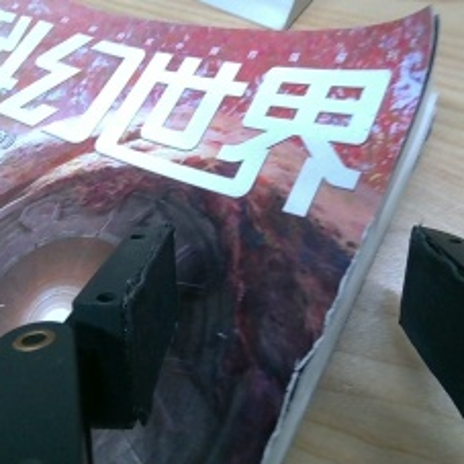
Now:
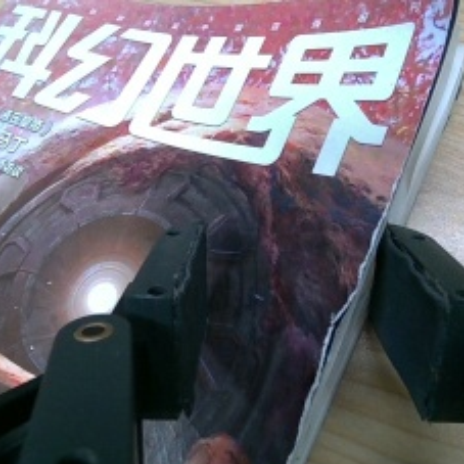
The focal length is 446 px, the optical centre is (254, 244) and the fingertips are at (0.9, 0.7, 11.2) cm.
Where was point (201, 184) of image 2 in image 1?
[167, 211]
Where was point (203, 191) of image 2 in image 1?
[169, 217]
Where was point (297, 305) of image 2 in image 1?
[261, 347]
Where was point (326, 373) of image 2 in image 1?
[287, 420]
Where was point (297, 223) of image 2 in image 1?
[265, 262]
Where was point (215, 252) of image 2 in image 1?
[179, 283]
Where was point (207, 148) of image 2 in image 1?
[175, 172]
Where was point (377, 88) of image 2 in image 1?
[351, 132]
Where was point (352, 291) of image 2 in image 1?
[318, 337]
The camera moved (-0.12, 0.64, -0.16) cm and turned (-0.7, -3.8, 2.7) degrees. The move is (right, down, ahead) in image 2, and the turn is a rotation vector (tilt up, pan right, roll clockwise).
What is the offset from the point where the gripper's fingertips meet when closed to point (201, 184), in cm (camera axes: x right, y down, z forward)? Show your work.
Same point in image 1: (167, 211)
Lens distortion: small
Without the rotation = (167, 211) rotated by (0.7, 3.8, -2.7) degrees = (196, 209)
Parallax in y = 209 - 184 = 25 px
Pixels from centre = 209 - 244 = -35 px
Depth = (focal length * move down - pixels from centre * move ahead) / parallax = (446 * 0.64 - (-35) * (-0.16)) / 25 = (285.44 - 5.6) / 25 = 279.84 / 25 = 11.2 cm
Right of the camera = (x - centre x) * depth / focal length = (201 - 254) * 11.2 / 446 = -1.3 cm
Down from the camera = (y - centre y) * depth / focal length = (184 - 244) * 11.2 / 446 = -1.5 cm
From the fingertips = (right, down, depth) - fingertips = (-1.3, -1.5, 11.2) - (0.9, 0.7, 11.2) = (-2.2, -2.2, 0.0) cm
Between the fingers? no
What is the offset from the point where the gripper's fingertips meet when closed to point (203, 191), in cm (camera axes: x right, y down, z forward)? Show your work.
Same point in image 1: (169, 217)
Lens distortion: small
Without the rotation = (169, 217) rotated by (0.7, 3.8, -2.7) degrees = (198, 215)
Parallax in y = 215 - 191 = 24 px
Pixels from centre = 215 - 244 = -29 px
Depth = (focal length * move down - pixels from centre * move ahead) / parallax = (446 * 0.64 - (-29) * (-0.16)) / 24 = (285.44 - 4.64) / 24 = 280.8 / 24 = 11.7 cm
Right of the camera = (x - centre x) * depth / focal length = (203 - 254) * 11.7 / 446 = -1.3 cm
Down from the camera = (y - centre y) * depth / focal length = (191 - 244) * 11.7 / 446 = -1.4 cm
From the fingertips = (right, down, depth) - fingertips = (-1.3, -1.4, 11.7) - (0.9, 0.7, 11.2) = (-2.2, -2.1, 0.5) cm
Between the fingers? no
